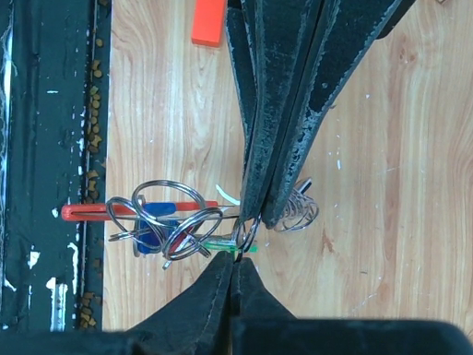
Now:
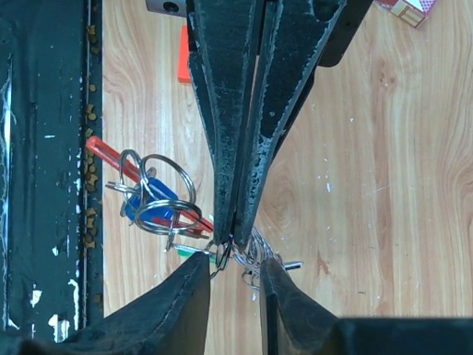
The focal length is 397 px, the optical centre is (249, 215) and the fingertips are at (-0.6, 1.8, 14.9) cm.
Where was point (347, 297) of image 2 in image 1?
[348, 276]
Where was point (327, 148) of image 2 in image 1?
[341, 124]
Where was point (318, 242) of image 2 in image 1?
[324, 219]
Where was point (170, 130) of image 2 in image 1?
[180, 94]
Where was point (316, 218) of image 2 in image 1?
[324, 195]
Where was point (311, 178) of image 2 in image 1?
[322, 154]
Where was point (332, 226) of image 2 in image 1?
[339, 204]
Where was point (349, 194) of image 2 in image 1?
[359, 172]
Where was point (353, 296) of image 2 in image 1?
[355, 275]
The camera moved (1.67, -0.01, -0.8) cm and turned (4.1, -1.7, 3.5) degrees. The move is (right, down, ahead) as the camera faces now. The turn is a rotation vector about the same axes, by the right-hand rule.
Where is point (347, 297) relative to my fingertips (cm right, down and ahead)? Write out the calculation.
Match in image 1: (348, 276)
Lens distortion: small
With the camera's turn undone = (348, 276) rotated by (-4.1, 1.7, -3.5) degrees = (367, 299)
Parallax in x = 367 - 347 = 20 px
Pixels from centre = 367 - 249 = 118 px
Depth = (focal length * move right - pixels from centre * move ahead) / parallax = (397 * 1.67 - 118 * (-0.8)) / 20 = (662.99 - (-94.4)) / 20 = 757.39 / 20 = 37.9 cm
Right of the camera = (x - centre x) * depth / focal length = (347 - 249) * 37.9 / 397 = 9.4 cm
Down from the camera = (y - centre y) * depth / focal length = (297 - 215) * 37.9 / 397 = 7.8 cm
Offset = (right, down, depth) - fingertips = (9.4, 7.8, 37.9) - (-0.6, 1.8, 14.9) = (10.0, 6.0, 23.0) cm
Is that point where the fingertips would close? no
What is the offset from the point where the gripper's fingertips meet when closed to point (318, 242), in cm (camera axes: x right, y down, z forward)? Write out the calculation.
Match in image 1: (324, 219)
Lens distortion: small
With the camera's turn undone = (324, 219) rotated by (-4.1, 1.7, -3.5) degrees = (337, 243)
Parallax in x = 337 - 318 = 19 px
Pixels from centre = 337 - 249 = 88 px
Depth = (focal length * move right - pixels from centre * move ahead) / parallax = (397 * 1.67 - 88 * (-0.8)) / 19 = (662.99 - (-70.4)) / 19 = 733.39 / 19 = 38.6 cm
Right of the camera = (x - centre x) * depth / focal length = (318 - 249) * 38.6 / 397 = 6.7 cm
Down from the camera = (y - centre y) * depth / focal length = (242 - 215) * 38.6 / 397 = 2.6 cm
Offset = (right, down, depth) - fingertips = (6.7, 2.6, 38.6) - (-0.6, 1.8, 14.9) = (7.3, 0.8, 23.7) cm
Is that point where the fingertips would close? no
